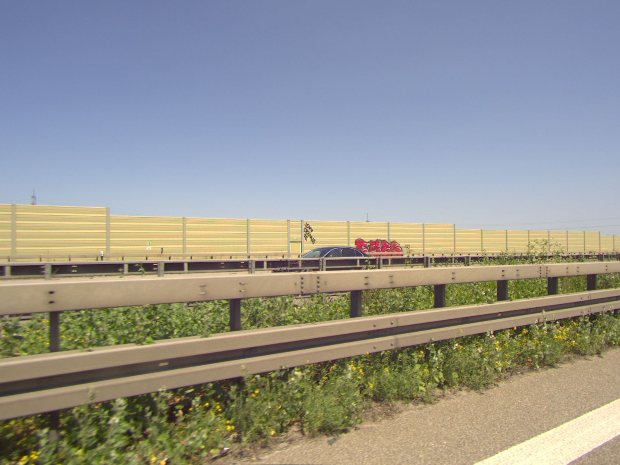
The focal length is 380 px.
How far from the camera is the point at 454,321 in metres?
4.29

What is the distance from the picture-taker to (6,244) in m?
21.2

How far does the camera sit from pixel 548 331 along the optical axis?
4.86 metres

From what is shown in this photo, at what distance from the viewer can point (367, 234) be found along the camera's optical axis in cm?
3656

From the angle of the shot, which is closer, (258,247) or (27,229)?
(27,229)

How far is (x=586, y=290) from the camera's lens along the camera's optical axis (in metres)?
5.96

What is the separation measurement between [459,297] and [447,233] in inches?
1552

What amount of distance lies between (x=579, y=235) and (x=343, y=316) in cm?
6913

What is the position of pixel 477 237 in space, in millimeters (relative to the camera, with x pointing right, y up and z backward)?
(19723, -599, -46146)

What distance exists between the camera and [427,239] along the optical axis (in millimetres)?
41218

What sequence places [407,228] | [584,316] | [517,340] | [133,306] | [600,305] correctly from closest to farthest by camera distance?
[133,306], [517,340], [600,305], [584,316], [407,228]

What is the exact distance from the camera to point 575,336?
5.34 meters

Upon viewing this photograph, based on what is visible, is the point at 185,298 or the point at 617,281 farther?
the point at 617,281

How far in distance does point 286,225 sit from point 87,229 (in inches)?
578

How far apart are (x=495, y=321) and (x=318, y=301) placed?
2.10 metres

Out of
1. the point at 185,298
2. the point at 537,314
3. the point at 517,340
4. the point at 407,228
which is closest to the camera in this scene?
the point at 185,298

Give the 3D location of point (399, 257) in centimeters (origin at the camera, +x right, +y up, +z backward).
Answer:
(182, -49, -794)

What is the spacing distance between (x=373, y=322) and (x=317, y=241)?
29.8 m

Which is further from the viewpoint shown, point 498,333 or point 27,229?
point 27,229

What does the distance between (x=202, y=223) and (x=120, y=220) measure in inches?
217

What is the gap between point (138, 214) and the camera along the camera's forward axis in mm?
25255

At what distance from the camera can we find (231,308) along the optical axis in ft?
12.5

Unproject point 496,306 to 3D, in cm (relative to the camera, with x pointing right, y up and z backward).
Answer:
(224, -86, -473)
